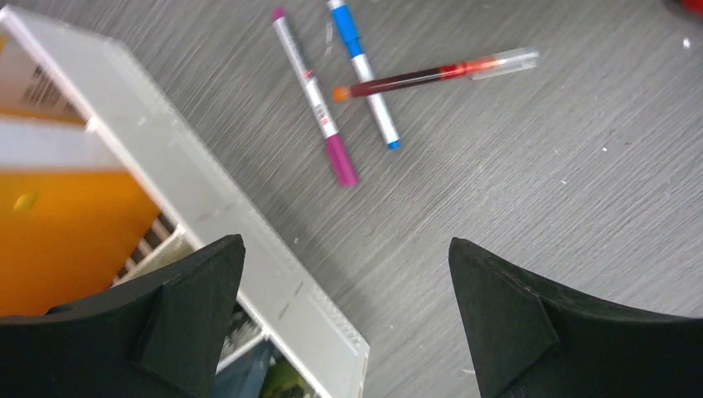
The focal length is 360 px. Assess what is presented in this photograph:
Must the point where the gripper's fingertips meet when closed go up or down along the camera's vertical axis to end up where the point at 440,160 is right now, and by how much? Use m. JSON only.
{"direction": "up", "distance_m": 0.048}

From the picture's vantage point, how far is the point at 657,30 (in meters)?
0.24

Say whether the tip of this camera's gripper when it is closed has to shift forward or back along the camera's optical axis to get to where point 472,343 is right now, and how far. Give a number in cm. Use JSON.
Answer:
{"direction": "back", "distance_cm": 2.6}

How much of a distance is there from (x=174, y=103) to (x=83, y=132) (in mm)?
99

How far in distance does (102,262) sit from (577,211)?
14.69 inches

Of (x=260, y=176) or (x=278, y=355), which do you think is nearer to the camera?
(x=260, y=176)

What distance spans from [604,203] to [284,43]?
26.4 cm

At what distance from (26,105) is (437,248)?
296mm

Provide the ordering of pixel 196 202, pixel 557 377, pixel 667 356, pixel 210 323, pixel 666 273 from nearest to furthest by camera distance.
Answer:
pixel 667 356 < pixel 557 377 < pixel 210 323 < pixel 196 202 < pixel 666 273

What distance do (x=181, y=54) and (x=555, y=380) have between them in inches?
12.47

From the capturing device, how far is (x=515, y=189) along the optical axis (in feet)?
0.88

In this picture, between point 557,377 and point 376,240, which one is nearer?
point 557,377

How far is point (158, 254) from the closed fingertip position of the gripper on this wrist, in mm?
133

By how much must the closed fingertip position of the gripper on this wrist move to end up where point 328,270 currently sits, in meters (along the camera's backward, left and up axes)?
(-0.150, 0.016, -0.041)

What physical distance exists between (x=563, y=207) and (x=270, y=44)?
0.829 feet

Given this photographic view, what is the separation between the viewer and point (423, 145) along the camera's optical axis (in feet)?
0.89

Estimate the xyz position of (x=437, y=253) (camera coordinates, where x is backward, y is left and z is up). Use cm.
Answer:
(-28.4, -6.8, -4.2)

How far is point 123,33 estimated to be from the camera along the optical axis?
28.9 cm

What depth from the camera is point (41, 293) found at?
0.840ft

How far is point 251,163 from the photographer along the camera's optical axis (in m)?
0.29

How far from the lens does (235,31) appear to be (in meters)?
0.28

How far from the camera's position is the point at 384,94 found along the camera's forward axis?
26.8cm

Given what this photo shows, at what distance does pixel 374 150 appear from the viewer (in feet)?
0.91

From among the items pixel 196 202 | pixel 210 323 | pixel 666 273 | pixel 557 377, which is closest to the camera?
pixel 557 377

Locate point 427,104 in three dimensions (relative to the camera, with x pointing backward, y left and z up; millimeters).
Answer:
(-265, -56, 70)

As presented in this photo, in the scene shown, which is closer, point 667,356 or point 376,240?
point 667,356

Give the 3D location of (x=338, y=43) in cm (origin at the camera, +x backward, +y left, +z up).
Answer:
(-26.6, 1.0, 11.6)
